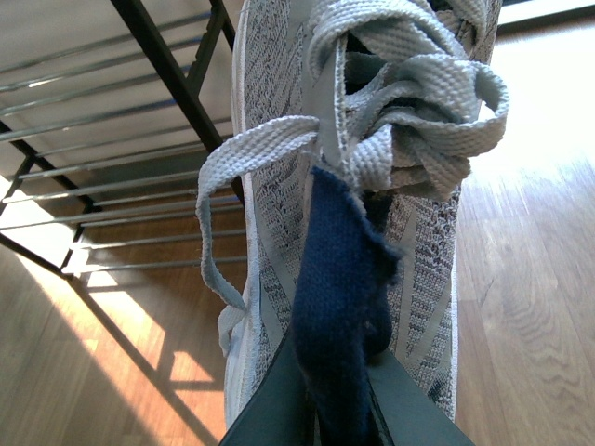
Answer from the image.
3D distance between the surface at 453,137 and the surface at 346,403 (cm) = 5.1
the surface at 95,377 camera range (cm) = 65.9
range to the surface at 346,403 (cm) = 6.1
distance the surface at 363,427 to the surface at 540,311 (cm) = 58.8
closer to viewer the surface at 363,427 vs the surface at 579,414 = surface at 363,427
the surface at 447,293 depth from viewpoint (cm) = 10.6
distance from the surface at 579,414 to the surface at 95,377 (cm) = 74.5
